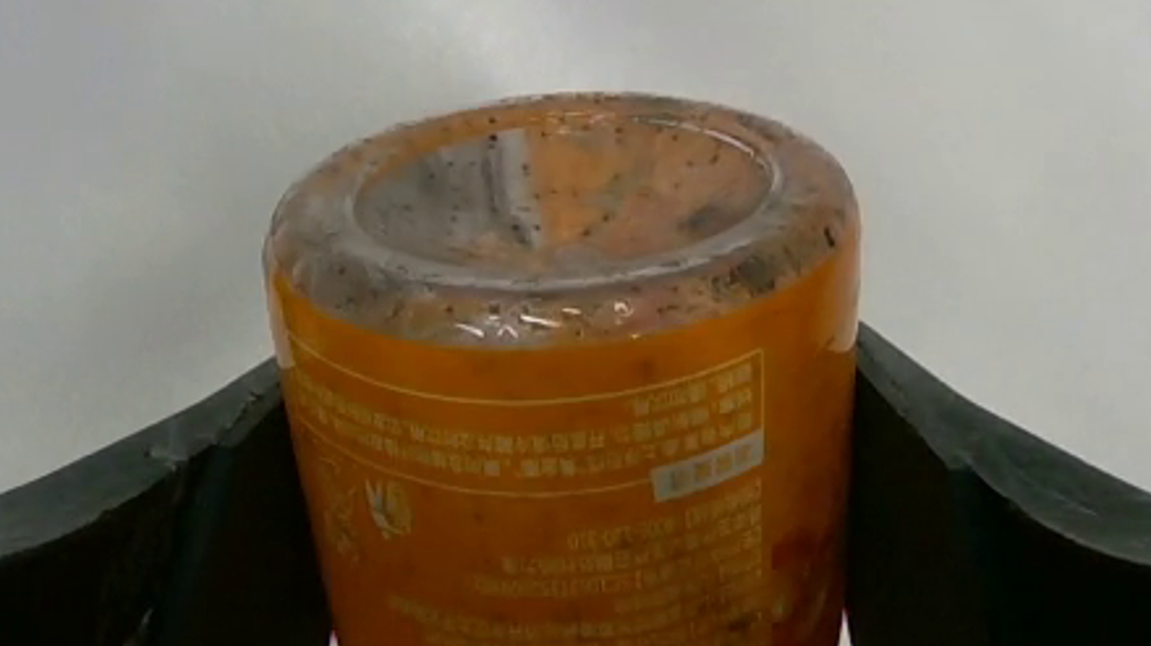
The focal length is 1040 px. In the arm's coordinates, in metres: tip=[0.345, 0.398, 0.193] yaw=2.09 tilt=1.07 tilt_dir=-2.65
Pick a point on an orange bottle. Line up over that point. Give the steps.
Orange bottle: at (563, 317)
Where the gripper would land: (594, 335)
Gap right in the picture: about -0.002 m
Gap up in the picture: about -0.003 m
Picture right, in the arm's axes = (cos(yaw), sin(yaw)) = (cos(2.09), sin(2.09)) = (-0.496, 0.868)
Picture up, in the arm's axes = (-sin(yaw), cos(yaw)) = (-0.868, -0.496)
Move = gap right * picture right + gap up * picture up = -0.002 * (-0.496, 0.868) + (-0.003) * (-0.868, -0.496) = (0.004, 0.000) m
Goal = tip + move = (0.345, 0.398) + (0.004, 0.000) = (0.349, 0.398) m
Length of the move = sqrt(0.004^2 + 0.000^2) = 0.004 m
Lined up before the move (within 0.02 m)? 0.004 < 0.02, so yes
